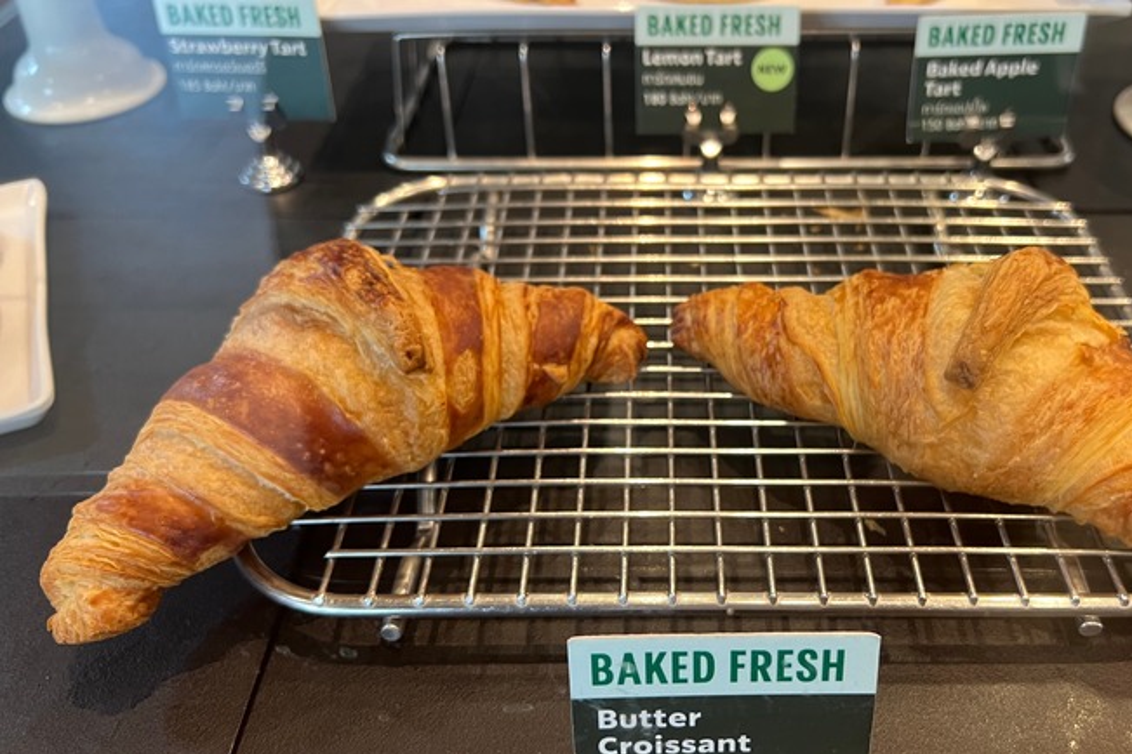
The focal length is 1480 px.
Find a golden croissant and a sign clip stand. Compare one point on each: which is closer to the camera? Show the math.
Golden croissant: pixel (1007, 405), depth ≈ 38.9 cm
Sign clip stand: pixel (270, 153), depth ≈ 56.2 cm
Comparison: 38.9 < 56.2
Closer: golden croissant
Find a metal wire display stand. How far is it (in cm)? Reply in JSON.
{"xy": [706, 443], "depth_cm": 44.6}
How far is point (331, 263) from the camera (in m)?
0.396
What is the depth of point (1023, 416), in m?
0.389
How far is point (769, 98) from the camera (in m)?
0.518
